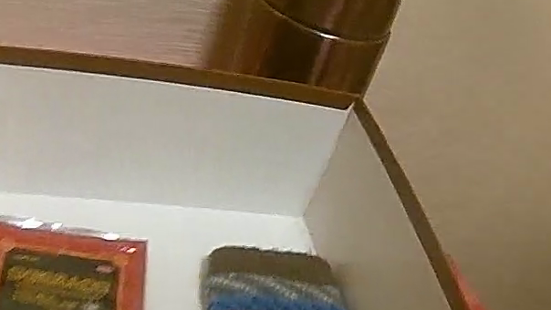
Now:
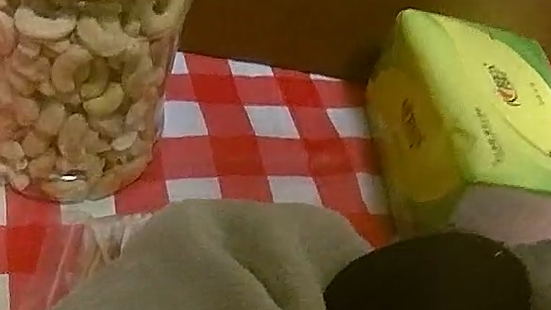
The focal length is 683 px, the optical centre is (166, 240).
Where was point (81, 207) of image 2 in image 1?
out of view
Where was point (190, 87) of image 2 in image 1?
out of view
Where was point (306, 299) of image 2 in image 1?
out of view
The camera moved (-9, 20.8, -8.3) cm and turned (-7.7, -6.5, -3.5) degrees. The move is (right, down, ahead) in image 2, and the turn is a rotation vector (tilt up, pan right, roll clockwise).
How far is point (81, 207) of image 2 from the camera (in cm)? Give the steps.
In image 1: out of view, so can't triangulate
Depth by eye ≈ 33.2 cm
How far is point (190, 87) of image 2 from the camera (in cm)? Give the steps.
In image 1: out of view, so can't triangulate
Depth by eye ≈ 39.6 cm
